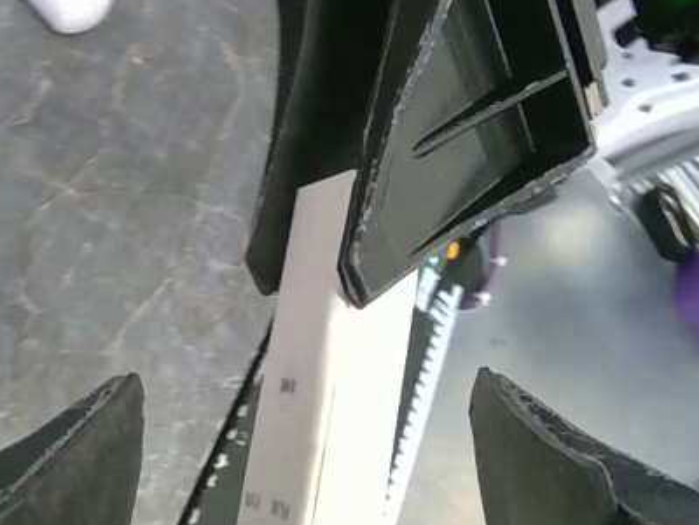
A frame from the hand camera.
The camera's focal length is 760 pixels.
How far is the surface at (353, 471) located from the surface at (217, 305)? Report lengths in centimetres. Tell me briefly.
About 26.8 centimeters, straight-line.
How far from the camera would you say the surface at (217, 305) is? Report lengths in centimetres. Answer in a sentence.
The depth is 42.8 centimeters.
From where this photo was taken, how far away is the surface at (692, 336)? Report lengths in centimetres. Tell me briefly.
Roughly 84.8 centimeters.
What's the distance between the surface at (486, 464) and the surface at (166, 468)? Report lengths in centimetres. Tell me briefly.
27.3 centimeters
